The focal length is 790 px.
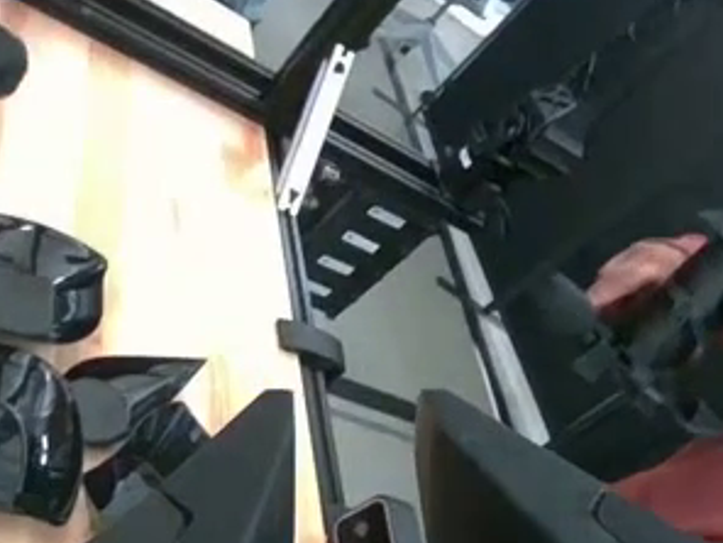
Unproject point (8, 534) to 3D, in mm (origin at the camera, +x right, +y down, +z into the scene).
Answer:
(-162, 120, 344)

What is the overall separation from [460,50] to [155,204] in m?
3.113

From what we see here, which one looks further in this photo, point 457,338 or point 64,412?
point 457,338

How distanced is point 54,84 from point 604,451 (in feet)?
6.784

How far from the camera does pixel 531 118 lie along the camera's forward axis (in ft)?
2.711

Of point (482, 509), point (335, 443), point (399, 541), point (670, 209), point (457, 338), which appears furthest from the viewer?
point (457, 338)

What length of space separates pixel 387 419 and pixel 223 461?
199.5cm

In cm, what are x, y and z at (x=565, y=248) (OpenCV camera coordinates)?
(65.5, -7.4, 265.4)

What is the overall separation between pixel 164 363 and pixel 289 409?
36.8 cm

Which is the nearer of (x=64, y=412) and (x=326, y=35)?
(x=64, y=412)

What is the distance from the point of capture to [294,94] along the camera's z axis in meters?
0.719

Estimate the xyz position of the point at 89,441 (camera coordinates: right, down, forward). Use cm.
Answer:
(-14.2, 8.8, 39.8)

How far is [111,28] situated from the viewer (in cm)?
64.7

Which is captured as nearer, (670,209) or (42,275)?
(42,275)

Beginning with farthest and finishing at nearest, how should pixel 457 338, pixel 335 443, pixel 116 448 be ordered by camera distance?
pixel 457 338
pixel 335 443
pixel 116 448

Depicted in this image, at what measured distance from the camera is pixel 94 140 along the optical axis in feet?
1.851

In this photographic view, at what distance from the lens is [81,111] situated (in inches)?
22.74

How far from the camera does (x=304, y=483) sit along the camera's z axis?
1.611 ft

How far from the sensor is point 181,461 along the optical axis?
40.7cm

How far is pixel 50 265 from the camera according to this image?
0.428 meters

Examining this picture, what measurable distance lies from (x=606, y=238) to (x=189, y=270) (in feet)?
7.133

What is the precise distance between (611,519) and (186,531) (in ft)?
0.121

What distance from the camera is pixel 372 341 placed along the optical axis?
7.394 feet
